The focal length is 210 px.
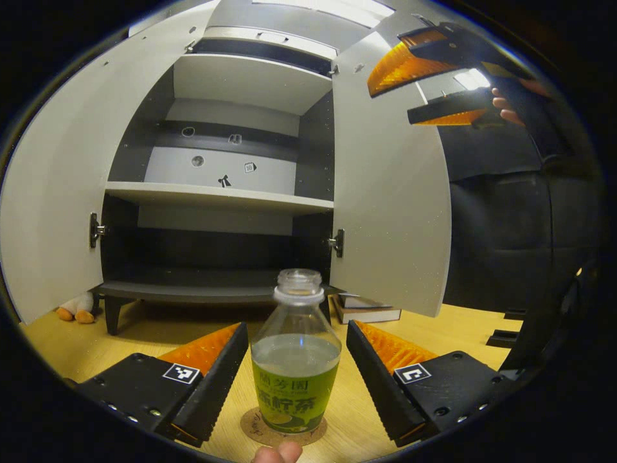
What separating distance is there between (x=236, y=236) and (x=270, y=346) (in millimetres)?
515

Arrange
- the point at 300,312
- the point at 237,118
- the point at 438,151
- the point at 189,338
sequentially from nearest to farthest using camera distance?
1. the point at 300,312
2. the point at 438,151
3. the point at 189,338
4. the point at 237,118

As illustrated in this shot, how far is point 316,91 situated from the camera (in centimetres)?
51.7

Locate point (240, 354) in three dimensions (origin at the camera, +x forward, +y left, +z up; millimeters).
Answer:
(115, 47, -96)

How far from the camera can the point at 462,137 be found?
2.366 ft

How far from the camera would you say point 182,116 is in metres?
0.48

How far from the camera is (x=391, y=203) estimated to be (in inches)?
12.27

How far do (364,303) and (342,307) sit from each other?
61 mm

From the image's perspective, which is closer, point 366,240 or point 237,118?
point 366,240

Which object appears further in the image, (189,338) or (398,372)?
(189,338)

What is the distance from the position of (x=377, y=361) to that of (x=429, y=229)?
224mm

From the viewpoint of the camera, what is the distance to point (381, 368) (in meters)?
0.08

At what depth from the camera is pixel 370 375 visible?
85 millimetres

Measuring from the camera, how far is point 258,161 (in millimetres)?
623

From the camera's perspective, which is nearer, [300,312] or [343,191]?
[300,312]

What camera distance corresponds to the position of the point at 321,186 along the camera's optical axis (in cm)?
51.7

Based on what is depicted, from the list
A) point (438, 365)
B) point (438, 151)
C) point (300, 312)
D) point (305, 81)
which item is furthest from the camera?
point (305, 81)

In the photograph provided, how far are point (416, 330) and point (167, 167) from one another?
0.87 metres

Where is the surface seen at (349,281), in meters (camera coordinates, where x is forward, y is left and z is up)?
(0.390, -0.080, -0.110)

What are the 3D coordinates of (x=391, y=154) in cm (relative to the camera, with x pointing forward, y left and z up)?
(30.7, -14.0, 14.7)

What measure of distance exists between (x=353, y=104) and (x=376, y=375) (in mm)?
524

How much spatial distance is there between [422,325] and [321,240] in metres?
0.40

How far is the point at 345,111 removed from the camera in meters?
0.41
